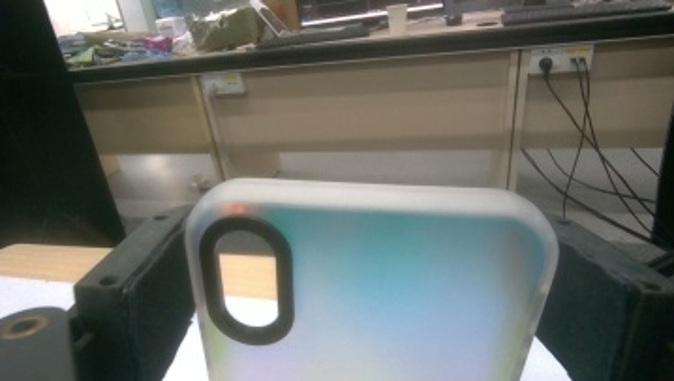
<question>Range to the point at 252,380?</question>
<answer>8.1 centimeters.</answer>
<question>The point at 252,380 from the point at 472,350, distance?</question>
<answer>4.4 centimeters.</answer>
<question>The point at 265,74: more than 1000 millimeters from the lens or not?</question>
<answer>Yes.</answer>
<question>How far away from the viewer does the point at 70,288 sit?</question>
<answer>45.8 centimeters.</answer>
